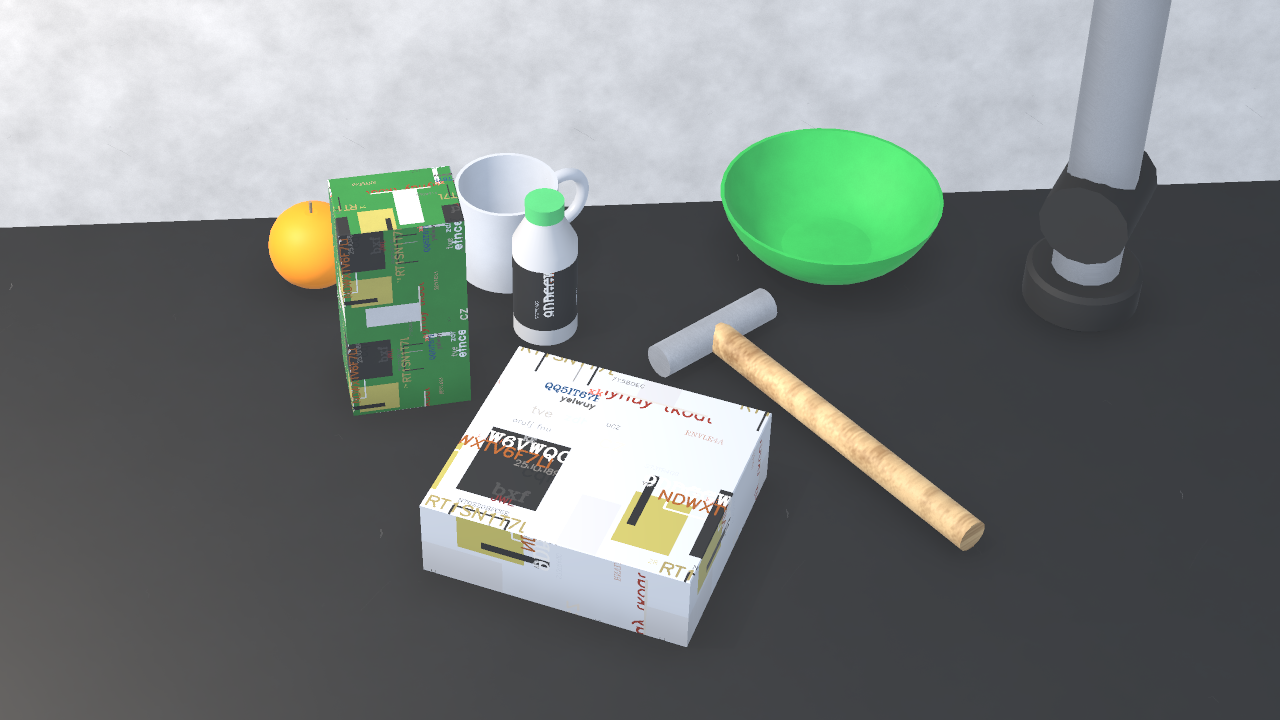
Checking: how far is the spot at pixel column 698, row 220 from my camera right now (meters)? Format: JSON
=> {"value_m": 1.87}
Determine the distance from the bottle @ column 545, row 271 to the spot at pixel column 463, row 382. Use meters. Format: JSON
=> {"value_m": 0.10}
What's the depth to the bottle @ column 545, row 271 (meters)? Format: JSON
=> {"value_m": 1.70}
